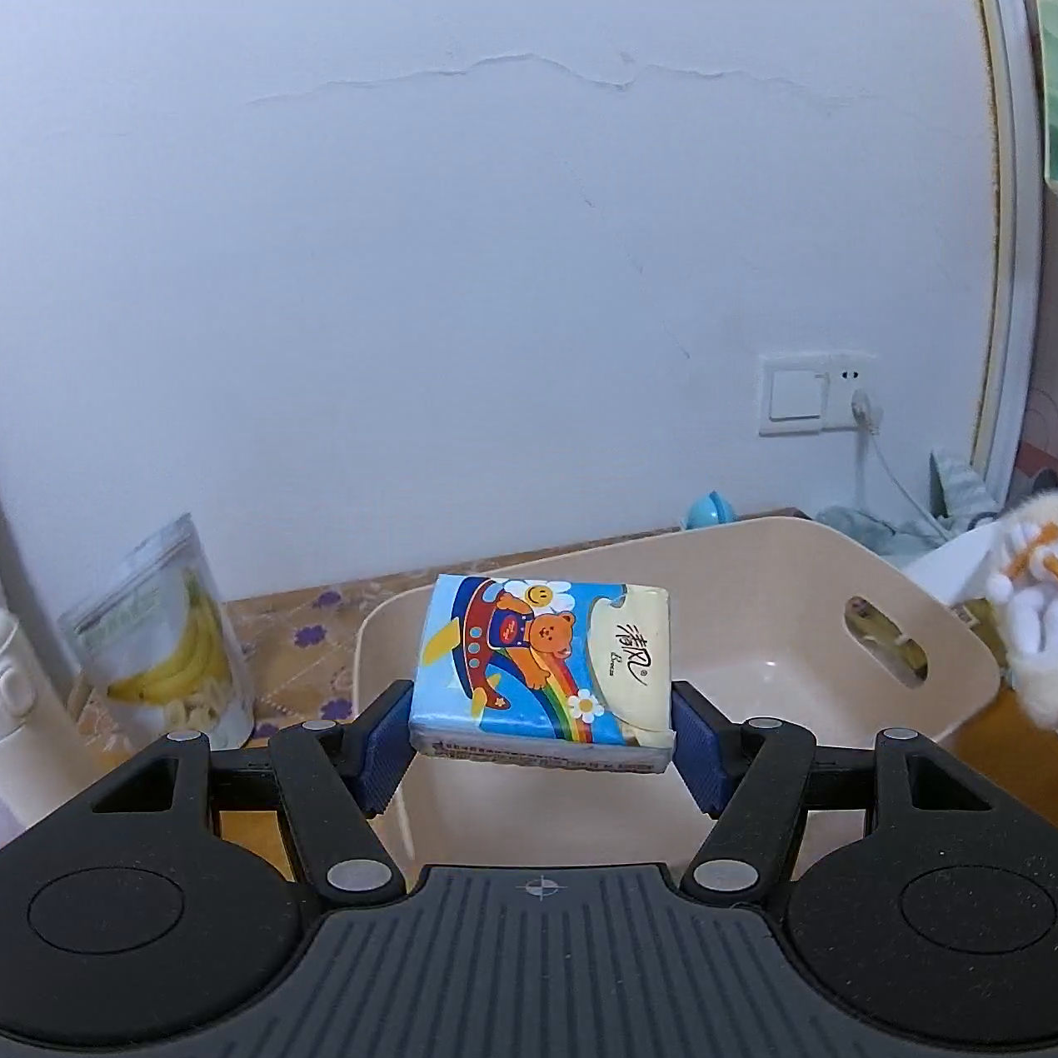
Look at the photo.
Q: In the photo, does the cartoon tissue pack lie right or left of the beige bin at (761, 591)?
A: left
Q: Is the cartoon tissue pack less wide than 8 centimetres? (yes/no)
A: yes
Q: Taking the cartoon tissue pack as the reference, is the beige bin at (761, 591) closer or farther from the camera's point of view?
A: farther
